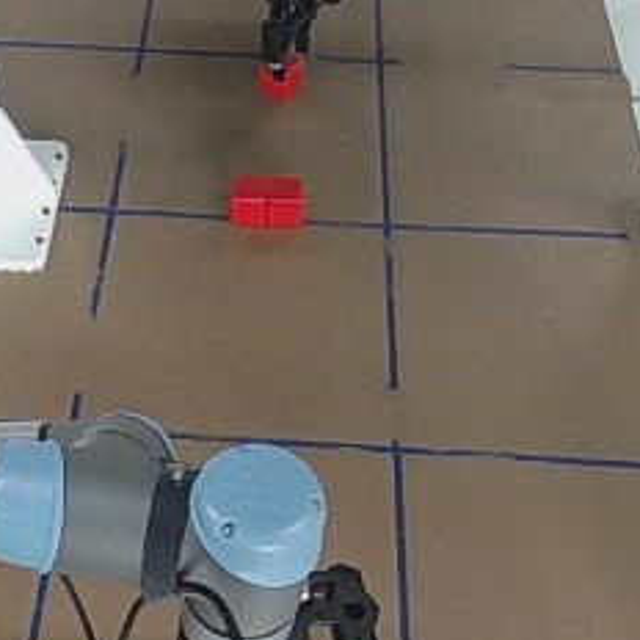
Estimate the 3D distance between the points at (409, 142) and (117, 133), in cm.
45.3
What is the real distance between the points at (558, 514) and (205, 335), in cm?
49.7
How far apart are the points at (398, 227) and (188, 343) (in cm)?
37.3
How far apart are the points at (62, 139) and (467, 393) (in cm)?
73.6
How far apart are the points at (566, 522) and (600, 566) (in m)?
0.066
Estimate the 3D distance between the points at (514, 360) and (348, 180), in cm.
39.8
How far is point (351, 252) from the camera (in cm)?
143.9
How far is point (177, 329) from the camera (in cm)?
135.0
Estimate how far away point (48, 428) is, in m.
0.716
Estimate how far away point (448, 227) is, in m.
1.463
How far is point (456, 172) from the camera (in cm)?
153.1
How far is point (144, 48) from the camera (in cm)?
171.4
